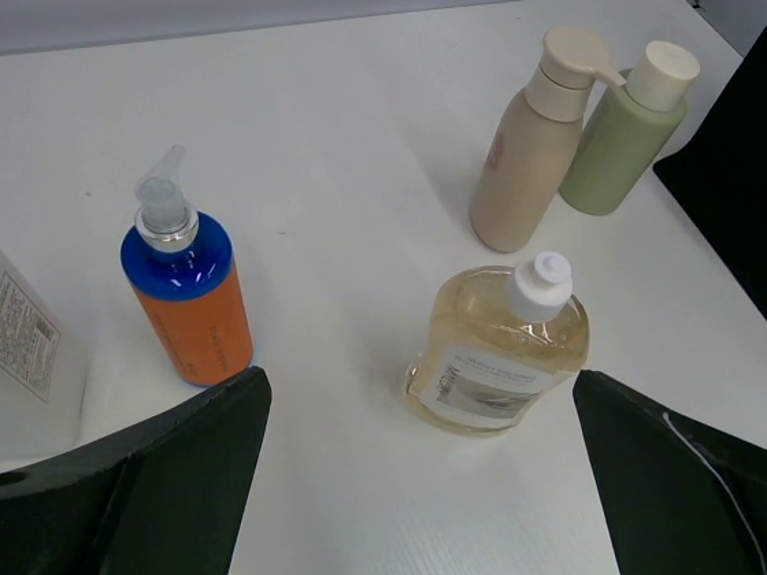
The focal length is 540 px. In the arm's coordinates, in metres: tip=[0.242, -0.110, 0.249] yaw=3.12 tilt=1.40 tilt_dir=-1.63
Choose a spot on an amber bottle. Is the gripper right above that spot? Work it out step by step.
Amber bottle: pixel (500, 351)
Spot straight below the gripper: (358, 525)
Gap right in the picture ≈ 0.061 m
Gap up in the picture ≈ 0.069 m
Picture right, in the arm's axes = (cos(yaw), sin(yaw)) = (cos(3.12), sin(3.12)) = (-1.000, 0.022)
Picture up, in the arm's axes = (-sin(yaw), cos(yaw)) = (-0.022, -1.000)
Move = gap right × picture right + gap up × picture up = 0.061 × (-1.000, 0.022) + 0.069 × (-0.022, -1.000) = (-0.063, -0.068) m
New position = tip + move = (0.242, -0.110) + (-0.063, -0.068) = (0.179, -0.178) m
Distance to move = √((-0.063)² + (-0.068)²) = 0.093 m
Lined up (within 0.02 m)? 0.093 ≥ 0.02, so no
